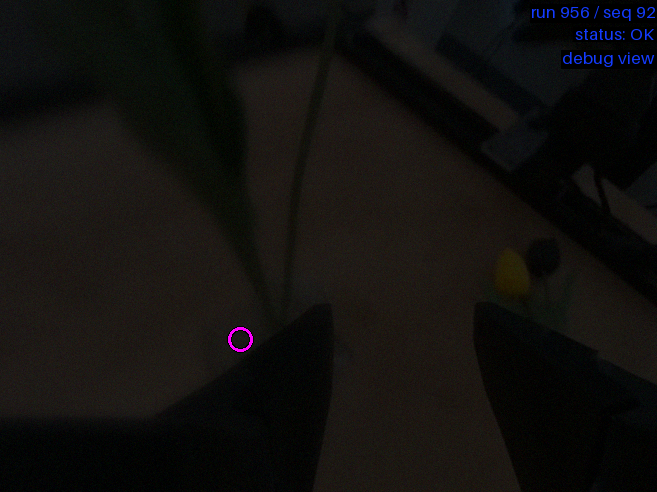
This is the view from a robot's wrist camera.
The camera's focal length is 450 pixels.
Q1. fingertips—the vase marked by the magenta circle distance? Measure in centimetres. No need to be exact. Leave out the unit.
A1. 16

